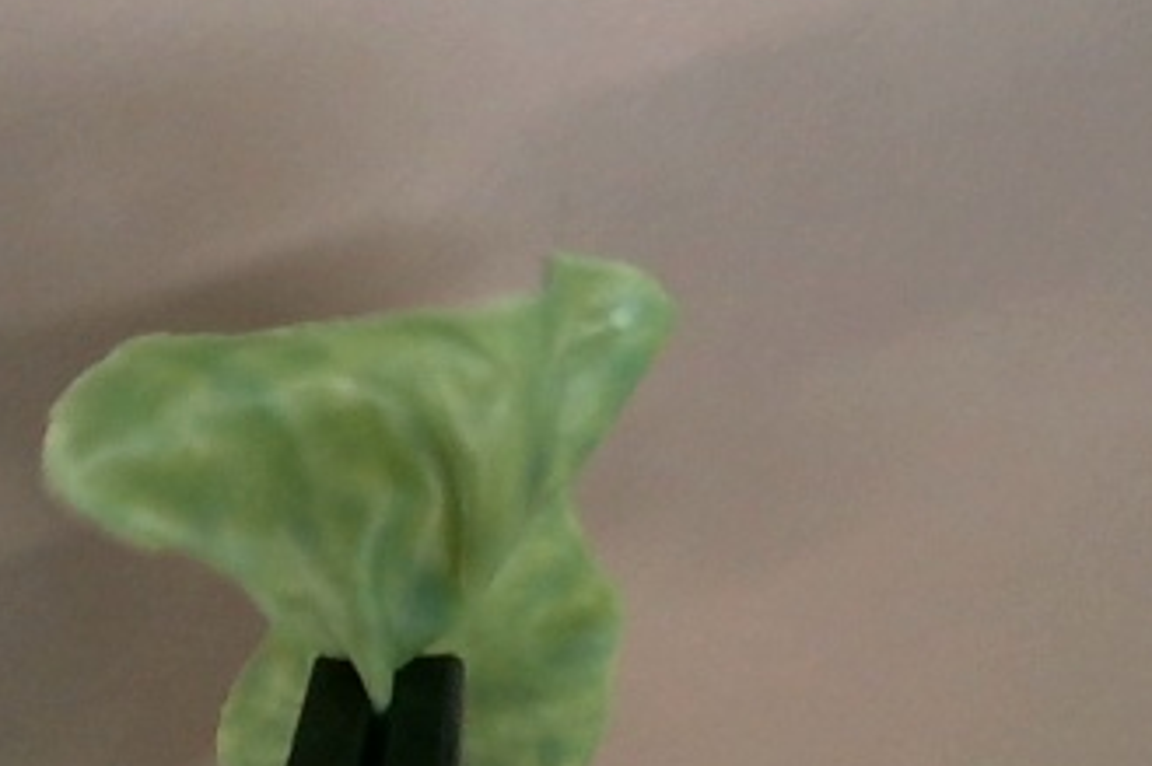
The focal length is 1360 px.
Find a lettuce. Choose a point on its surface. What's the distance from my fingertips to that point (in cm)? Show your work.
Where the fingertips would meet: pixel (388, 722), depth ≈ 16.4 cm
Lettuce: pixel (383, 491), depth ≈ 15.7 cm
Forward = object depth − fingertip depth = 15.7 − 16.4 = -0.7 cm
Right of the fingertips ≈ 0.0 cm
Down from the fingertips ≈ -2.9 cm
Total distance = √(forward² + right² + down²) = √((-0.7)² + 0.0² + (-2.9)²) = 3.0 cm
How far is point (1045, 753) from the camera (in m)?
0.286
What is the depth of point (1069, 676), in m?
0.283
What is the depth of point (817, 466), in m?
0.263
